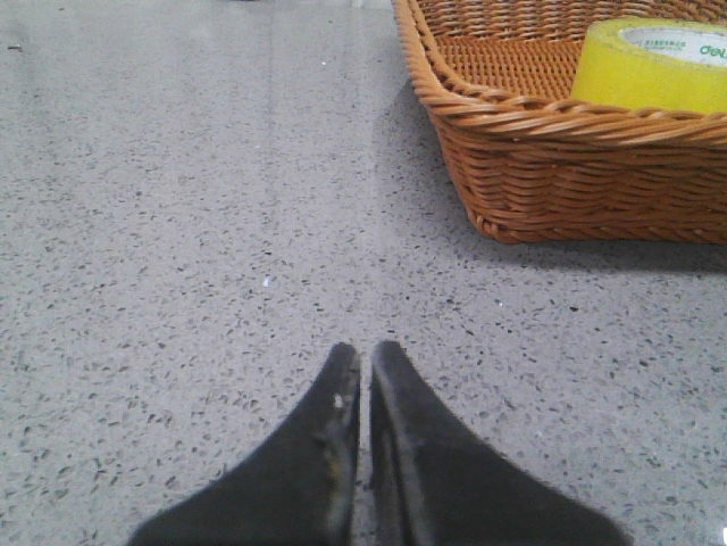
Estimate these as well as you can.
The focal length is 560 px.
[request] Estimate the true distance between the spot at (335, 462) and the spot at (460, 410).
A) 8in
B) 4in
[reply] B
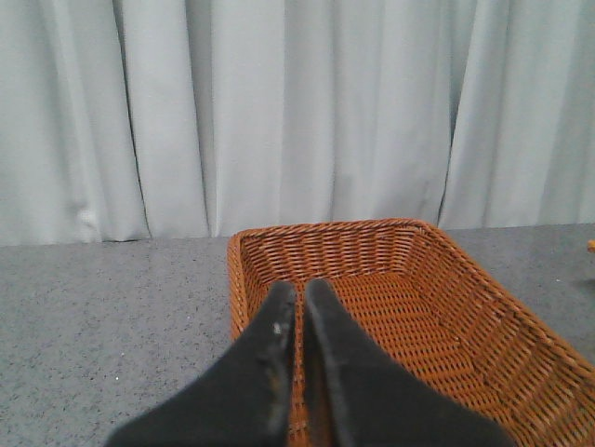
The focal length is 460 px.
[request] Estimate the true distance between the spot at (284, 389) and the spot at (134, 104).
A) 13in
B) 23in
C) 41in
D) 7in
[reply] B
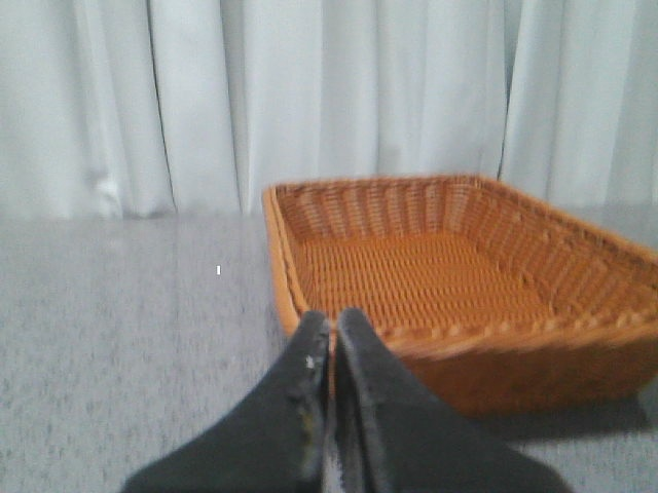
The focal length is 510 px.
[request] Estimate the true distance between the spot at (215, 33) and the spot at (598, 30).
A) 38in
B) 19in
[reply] B
